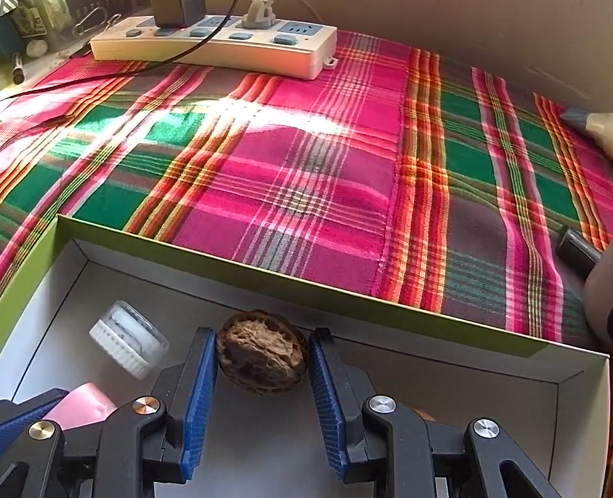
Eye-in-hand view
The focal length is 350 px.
Question: Out of the white power strip at pixel 217,44 and the green-edged white box at pixel 206,269, which one is the farther away?
Answer: The white power strip is further away.

Question: What depth does the camera see pixel 505,239 at, in cm? Round it.
Answer: 17 centimeters or so.

Question: Which of the brown walnut at pixel 262,358 and pixel 481,198 is at the greater distance from the camera?
Answer: Pixel 481,198 is further.

Question: Taking pixel 206,162 as the reference, how far behind it is pixel 288,44 in depth, in cm? Round it.
Answer: About 5 centimeters.

Question: What's the depth of pixel 337,186 in this frame, in cm? Round it.
Answer: Depth: 19 centimeters.

